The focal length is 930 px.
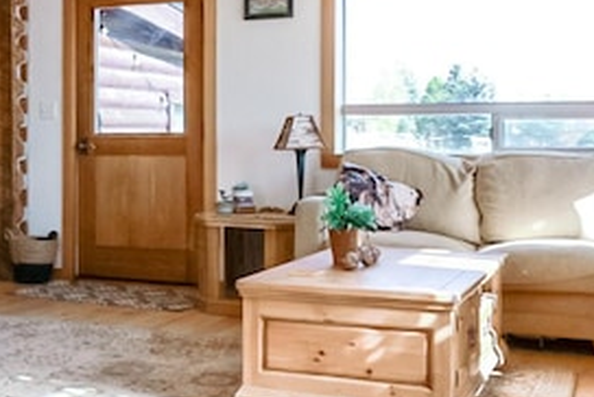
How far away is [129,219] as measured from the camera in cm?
568

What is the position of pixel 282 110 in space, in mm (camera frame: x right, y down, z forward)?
(-85, -502, 5285)

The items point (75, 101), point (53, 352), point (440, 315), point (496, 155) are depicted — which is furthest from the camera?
point (75, 101)

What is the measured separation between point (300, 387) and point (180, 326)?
1611mm

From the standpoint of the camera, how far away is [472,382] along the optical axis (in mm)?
3158

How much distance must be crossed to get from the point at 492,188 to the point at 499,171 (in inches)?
3.7

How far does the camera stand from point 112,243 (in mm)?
5740

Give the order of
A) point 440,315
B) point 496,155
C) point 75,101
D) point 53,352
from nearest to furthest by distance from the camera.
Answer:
point 440,315, point 53,352, point 496,155, point 75,101

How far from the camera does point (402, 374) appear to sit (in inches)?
112

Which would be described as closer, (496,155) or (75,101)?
(496,155)

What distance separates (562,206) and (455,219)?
0.47 metres

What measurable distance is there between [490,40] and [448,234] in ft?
3.74

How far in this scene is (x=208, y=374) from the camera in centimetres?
351

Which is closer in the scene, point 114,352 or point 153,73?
point 114,352

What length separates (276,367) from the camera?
2971mm

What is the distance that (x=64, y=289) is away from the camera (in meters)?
5.40

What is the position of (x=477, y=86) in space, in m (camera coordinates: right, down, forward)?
(0.94, -0.60, 5.08)

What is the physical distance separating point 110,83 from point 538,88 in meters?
2.50

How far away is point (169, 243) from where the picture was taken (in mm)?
5621

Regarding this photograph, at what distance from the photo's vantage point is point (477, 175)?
471 cm

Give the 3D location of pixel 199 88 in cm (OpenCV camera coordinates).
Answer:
(-58, -66, 551)

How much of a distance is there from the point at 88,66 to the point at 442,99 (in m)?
2.17

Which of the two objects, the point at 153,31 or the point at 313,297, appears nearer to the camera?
the point at 313,297
